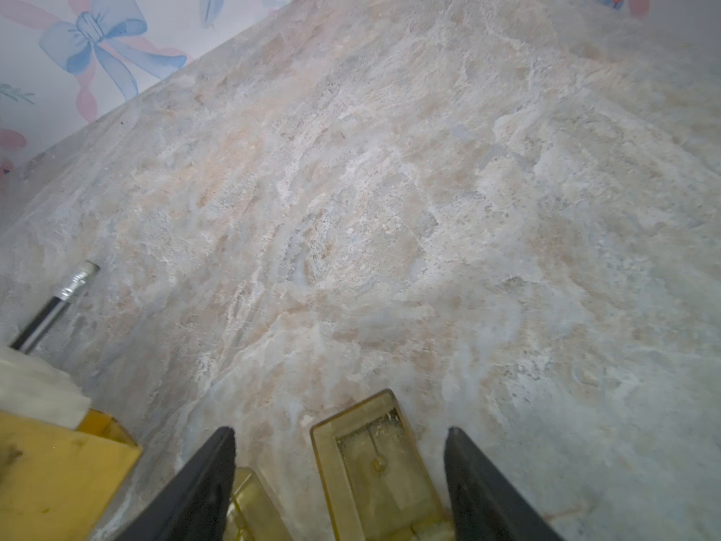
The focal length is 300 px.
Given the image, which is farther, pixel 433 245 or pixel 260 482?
pixel 433 245

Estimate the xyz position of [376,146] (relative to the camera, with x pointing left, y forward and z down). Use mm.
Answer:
(-12, 262, -99)

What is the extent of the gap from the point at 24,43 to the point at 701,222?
0.717 m

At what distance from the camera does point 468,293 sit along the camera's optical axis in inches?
7.33

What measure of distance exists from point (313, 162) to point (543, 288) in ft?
0.662

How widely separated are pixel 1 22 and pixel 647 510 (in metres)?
0.731

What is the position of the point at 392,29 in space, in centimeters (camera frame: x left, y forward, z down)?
(-3.5, 33.8, -24.9)

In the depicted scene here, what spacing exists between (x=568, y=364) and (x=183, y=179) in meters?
0.356

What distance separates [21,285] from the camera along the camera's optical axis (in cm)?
29.8

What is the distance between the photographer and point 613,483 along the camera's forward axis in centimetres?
13.5

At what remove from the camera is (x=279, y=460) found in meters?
0.168

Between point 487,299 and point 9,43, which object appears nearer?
point 487,299

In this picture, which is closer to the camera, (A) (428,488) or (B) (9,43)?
(A) (428,488)

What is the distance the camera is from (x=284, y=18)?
422 millimetres

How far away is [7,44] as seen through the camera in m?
0.375

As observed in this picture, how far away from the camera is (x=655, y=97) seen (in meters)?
0.217

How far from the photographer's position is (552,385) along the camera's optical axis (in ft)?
0.512

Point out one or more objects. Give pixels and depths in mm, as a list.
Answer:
- yellow translucent rectangular plastic tray (370, 468): 156 mm
